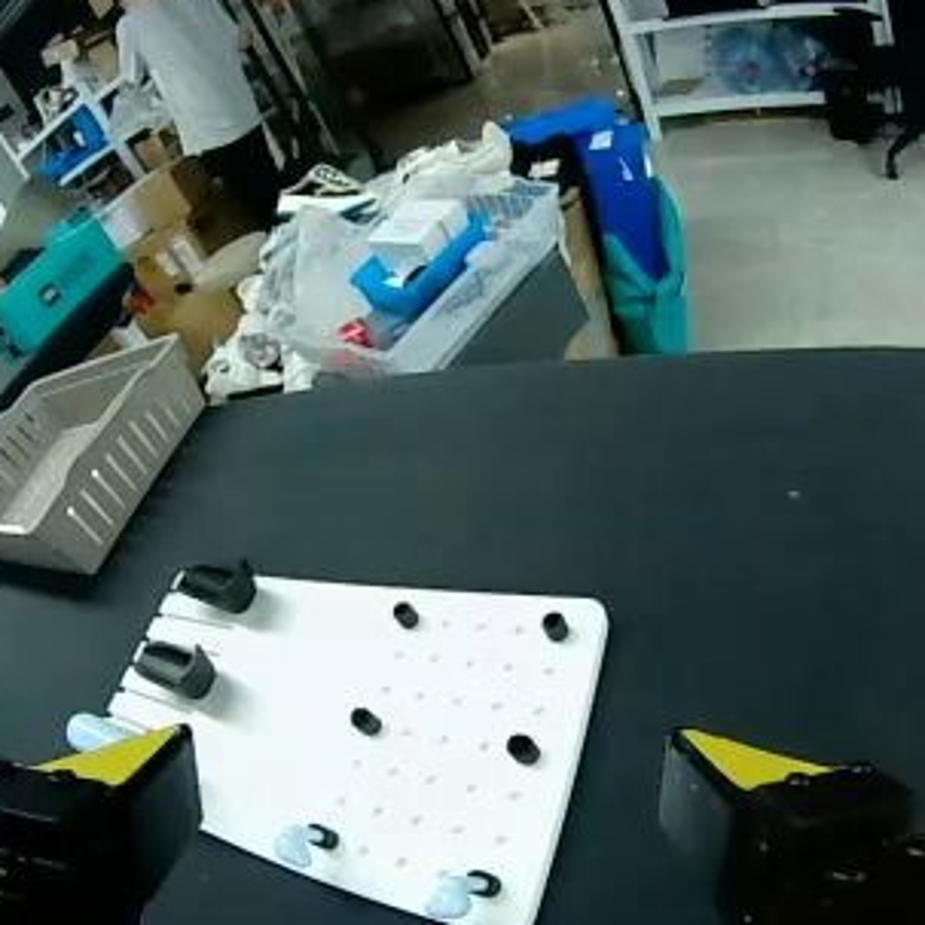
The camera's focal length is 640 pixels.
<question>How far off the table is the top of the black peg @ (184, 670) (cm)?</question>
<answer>roughly 4.0 cm</answer>
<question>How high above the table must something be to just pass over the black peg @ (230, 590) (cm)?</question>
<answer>roughly 3.7 cm</answer>
